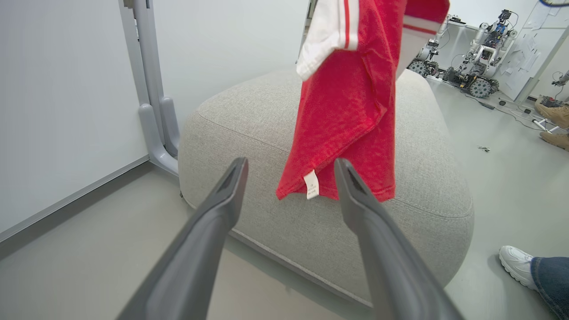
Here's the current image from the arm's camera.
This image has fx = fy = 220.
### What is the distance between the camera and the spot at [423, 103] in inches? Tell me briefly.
Maybe 23.0 inches.

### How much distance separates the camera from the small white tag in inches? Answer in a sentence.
The small white tag sits about 11.2 inches away.

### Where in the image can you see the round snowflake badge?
I can't see the round snowflake badge here.

